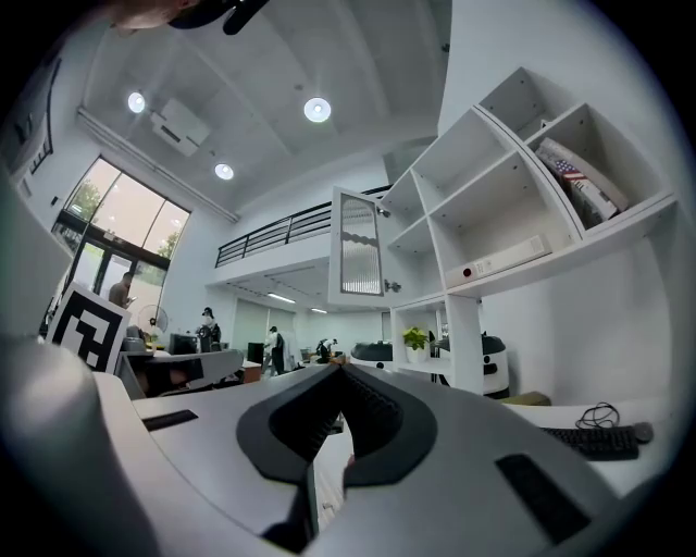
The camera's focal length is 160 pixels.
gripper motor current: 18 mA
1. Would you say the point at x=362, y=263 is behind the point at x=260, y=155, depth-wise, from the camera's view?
no
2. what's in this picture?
A fisheye view past a dark gripper in a bright, high-ceilinged workspace, with white shelves on the right, a few people in the background and tall windows on the left.
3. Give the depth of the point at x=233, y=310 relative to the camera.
Maybe 15.0 ft.
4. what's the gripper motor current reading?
The gripper motor current is 18 mA.
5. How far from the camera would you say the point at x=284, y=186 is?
Approximately 13.1 ft.
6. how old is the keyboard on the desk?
Can't tell from a photo
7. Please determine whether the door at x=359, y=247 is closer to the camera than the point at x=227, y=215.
yes
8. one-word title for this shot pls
Workspace
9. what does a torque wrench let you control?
How tightly a fastener is turned
